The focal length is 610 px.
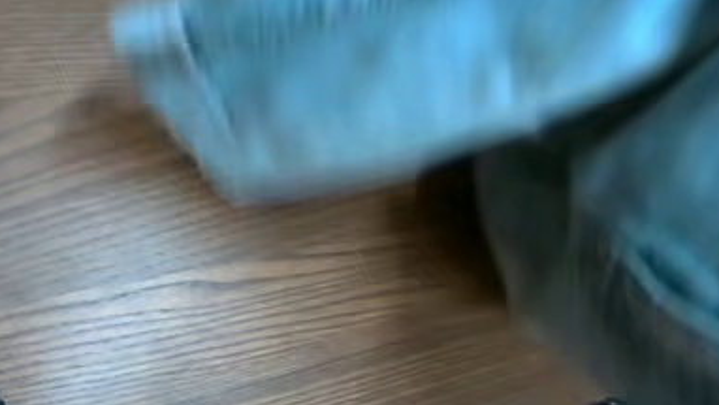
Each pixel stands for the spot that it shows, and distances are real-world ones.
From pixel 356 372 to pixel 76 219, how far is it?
19.8 centimetres

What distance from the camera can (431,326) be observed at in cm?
43.3

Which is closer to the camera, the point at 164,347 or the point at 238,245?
the point at 164,347

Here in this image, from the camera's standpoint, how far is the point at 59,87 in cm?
35.3

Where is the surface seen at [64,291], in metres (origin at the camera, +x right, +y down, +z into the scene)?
(-0.163, 0.049, 0.324)

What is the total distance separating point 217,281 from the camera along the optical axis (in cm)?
36.8

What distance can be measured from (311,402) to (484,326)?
0.482 feet

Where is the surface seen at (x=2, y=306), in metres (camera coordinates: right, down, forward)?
(-0.190, 0.055, 0.307)

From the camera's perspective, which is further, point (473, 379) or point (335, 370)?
point (473, 379)

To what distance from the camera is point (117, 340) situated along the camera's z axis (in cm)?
33.1

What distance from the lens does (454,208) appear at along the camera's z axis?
47.1 cm

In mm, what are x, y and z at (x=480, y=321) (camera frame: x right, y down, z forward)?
(87, 86, 455)

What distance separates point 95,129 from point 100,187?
37 millimetres

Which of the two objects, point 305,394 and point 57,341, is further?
point 305,394

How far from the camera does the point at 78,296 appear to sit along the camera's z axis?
327mm

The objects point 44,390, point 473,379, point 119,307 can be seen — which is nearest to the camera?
point 44,390

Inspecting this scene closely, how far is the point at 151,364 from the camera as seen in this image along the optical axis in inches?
13.24

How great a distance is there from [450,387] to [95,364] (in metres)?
0.235

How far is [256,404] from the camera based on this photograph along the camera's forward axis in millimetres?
359

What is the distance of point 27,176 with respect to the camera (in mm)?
331

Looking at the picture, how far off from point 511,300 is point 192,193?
24.1 cm

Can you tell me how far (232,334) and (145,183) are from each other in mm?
106

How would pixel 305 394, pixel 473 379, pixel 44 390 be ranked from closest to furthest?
pixel 44 390 → pixel 305 394 → pixel 473 379
